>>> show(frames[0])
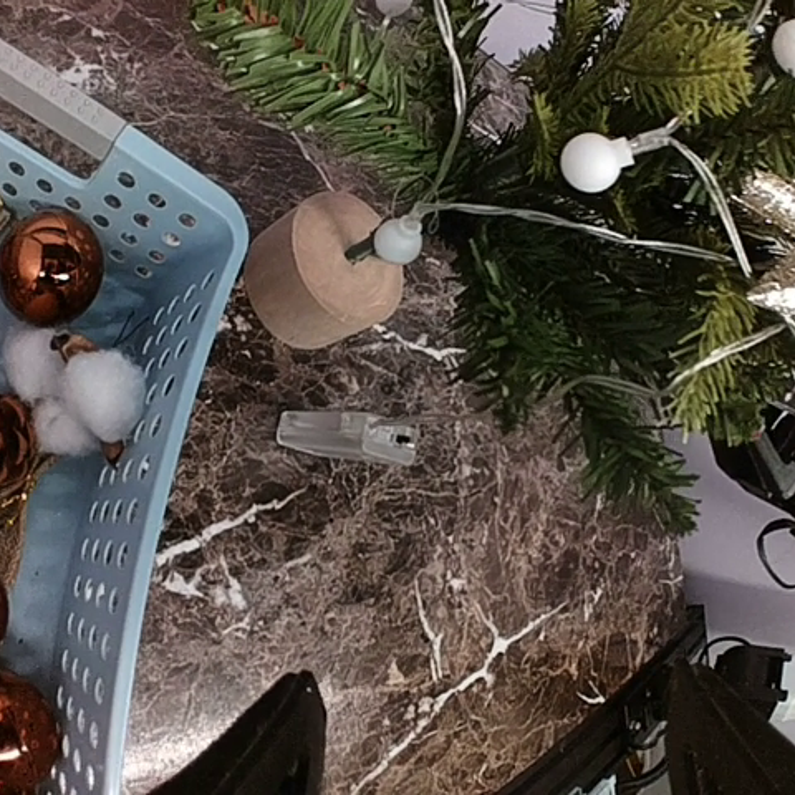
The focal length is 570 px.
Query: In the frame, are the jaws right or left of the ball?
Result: left
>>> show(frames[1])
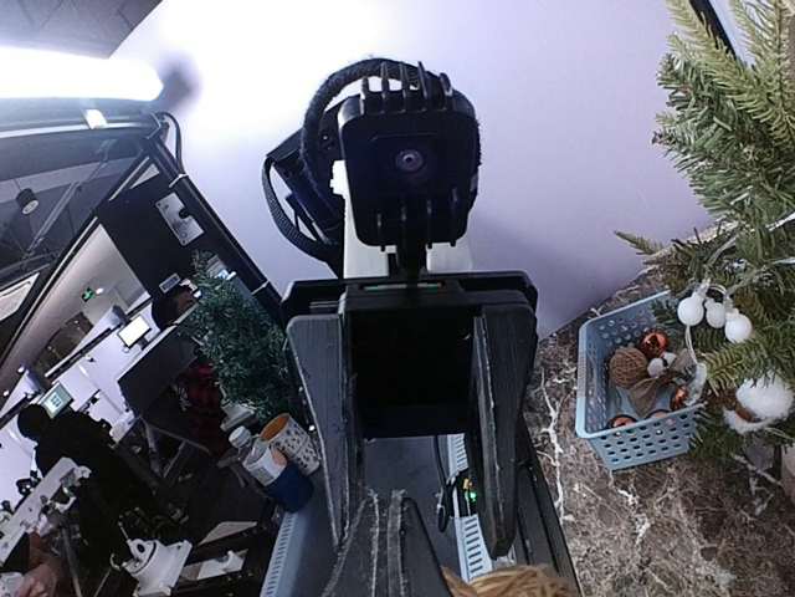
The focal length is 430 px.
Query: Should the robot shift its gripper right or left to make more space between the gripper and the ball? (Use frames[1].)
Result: left
